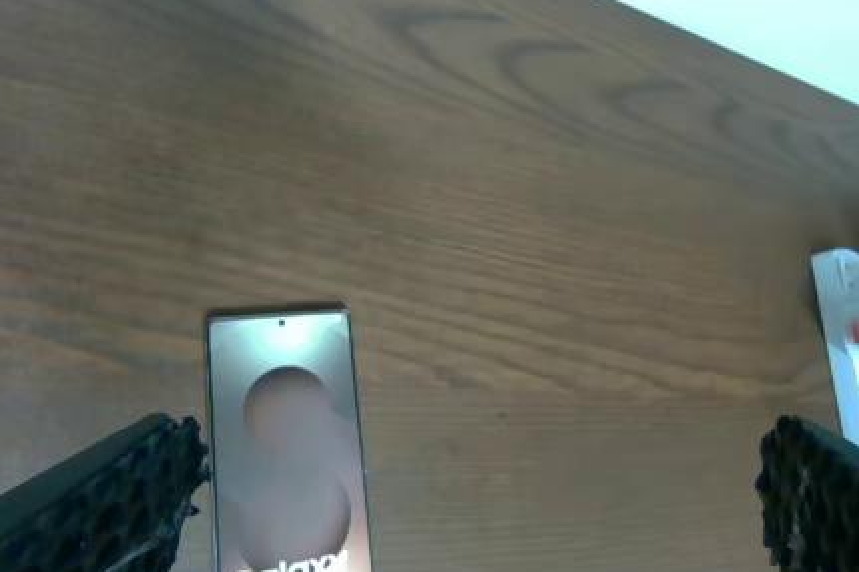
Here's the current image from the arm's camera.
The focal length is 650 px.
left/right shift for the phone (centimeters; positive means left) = 9.9
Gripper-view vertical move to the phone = down
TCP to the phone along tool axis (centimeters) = 16.5
